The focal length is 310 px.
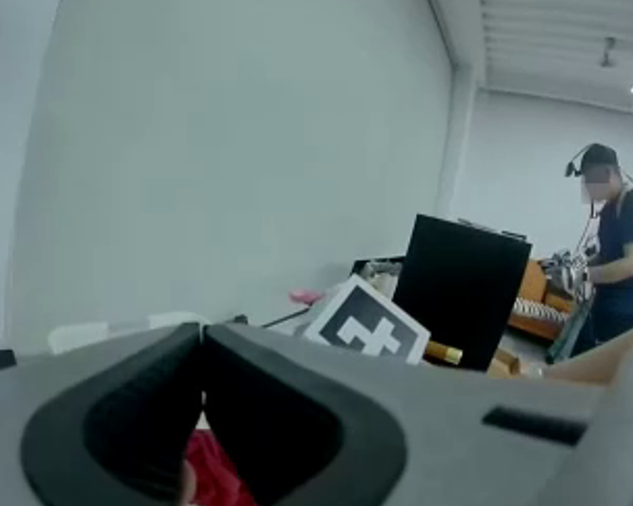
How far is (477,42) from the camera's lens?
9.967 feet

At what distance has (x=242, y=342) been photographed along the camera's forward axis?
9.3 cm

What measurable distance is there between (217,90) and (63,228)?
47.5cm

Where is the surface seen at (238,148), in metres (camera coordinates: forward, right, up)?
(0.787, -0.199, 0.275)

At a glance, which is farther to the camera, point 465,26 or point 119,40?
point 465,26

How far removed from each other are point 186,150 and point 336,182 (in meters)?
0.836

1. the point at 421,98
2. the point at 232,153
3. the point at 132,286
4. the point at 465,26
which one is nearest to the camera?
the point at 132,286

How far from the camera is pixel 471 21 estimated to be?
262.3 cm

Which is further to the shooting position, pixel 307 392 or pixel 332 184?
pixel 332 184

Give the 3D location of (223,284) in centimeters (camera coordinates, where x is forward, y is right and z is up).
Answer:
(93.9, -27.3, -10.2)

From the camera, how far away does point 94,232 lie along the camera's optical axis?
0.511 metres

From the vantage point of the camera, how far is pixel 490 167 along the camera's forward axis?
420.2 centimetres

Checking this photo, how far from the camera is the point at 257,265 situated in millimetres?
1064

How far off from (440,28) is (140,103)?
313.0 centimetres

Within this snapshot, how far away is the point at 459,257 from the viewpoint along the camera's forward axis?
1177 millimetres

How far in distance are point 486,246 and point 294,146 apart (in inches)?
29.41

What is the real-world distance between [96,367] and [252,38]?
2.837 feet

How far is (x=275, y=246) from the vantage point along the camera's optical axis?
112.8 centimetres

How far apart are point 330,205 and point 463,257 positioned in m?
0.562

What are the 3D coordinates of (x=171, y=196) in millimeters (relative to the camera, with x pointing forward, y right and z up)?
(651, -323, 121)

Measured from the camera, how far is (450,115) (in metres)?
3.521

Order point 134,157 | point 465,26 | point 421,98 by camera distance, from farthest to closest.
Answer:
point 465,26 > point 421,98 > point 134,157

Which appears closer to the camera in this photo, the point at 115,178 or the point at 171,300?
the point at 115,178
